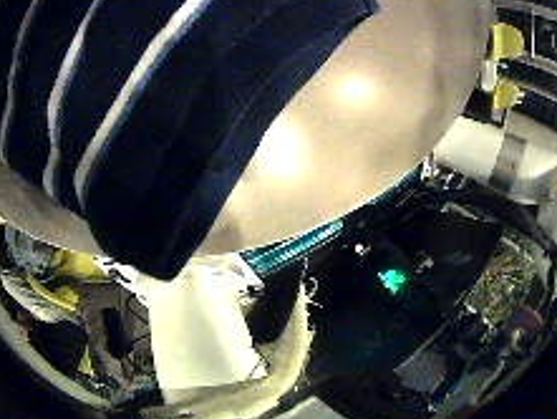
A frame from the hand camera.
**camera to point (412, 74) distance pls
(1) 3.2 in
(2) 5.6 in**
1

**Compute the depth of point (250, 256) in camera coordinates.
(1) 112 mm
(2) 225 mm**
2

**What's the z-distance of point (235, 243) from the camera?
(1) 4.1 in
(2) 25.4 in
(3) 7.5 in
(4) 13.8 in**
1

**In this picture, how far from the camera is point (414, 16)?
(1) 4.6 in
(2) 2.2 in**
2

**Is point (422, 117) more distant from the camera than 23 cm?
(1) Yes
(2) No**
2

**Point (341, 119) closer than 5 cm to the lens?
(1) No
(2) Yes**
1

